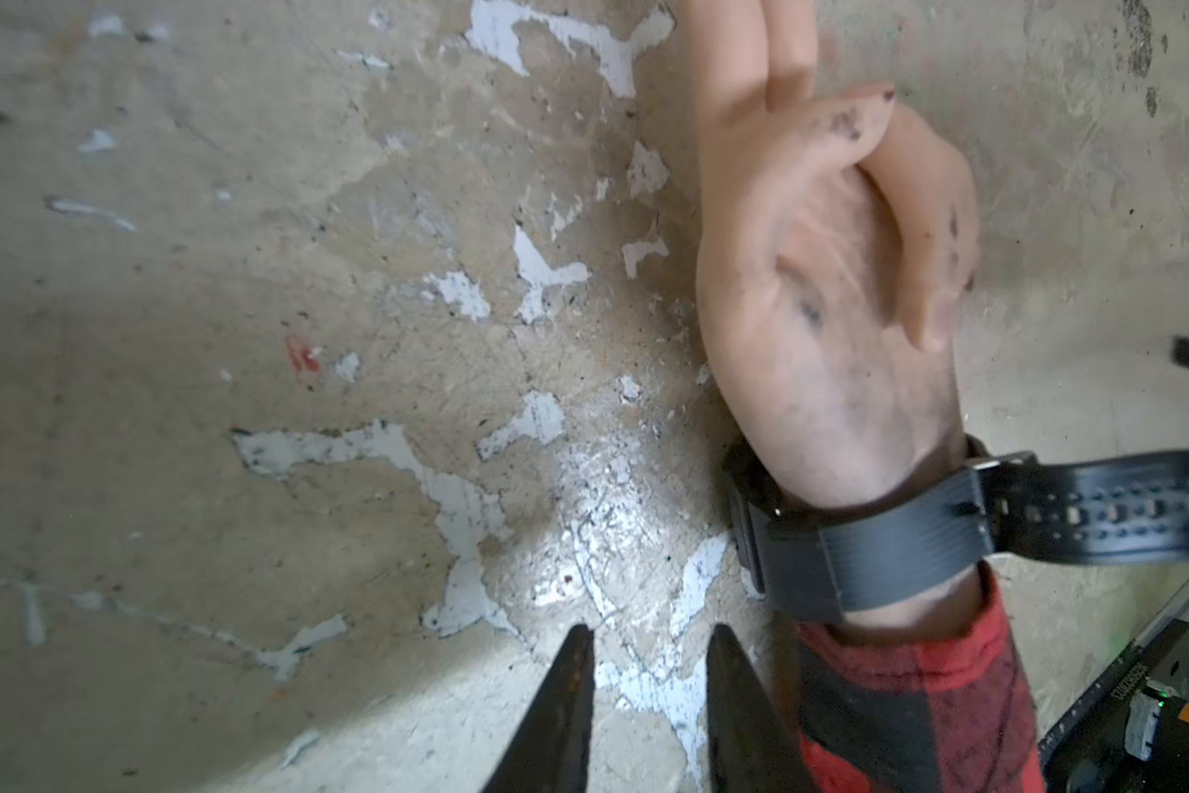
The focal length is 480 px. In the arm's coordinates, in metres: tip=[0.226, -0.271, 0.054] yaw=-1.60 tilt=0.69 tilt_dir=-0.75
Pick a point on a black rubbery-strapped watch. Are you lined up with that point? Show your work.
Black rubbery-strapped watch: pixel (1169, 506)
Going straight down, the gripper lands at: (577, 580)
Error right in the image ≈ 0.097 m
Error up in the image ≈ 0.027 m
Image right, in the arm's axes = (cos(yaw), sin(yaw)) = (cos(-1.60), sin(-1.60)) = (-0.029, -1.000)
Image up, in the arm's axes = (-sin(yaw), cos(yaw)) = (1.000, -0.029)
Move = error right * image right + error up * image up = 0.097 * (-0.029, -1.000) + 0.027 * (1.000, -0.029) = (0.024, -0.098) m
New position = tip + move = (0.226, -0.271) + (0.024, -0.098) = (0.250, -0.369) m
Distance to move = sqrt(0.024^2 + (-0.098)^2) = 0.101 m
Lined up (within 0.02 m)? 0.101 >= 0.02, so no
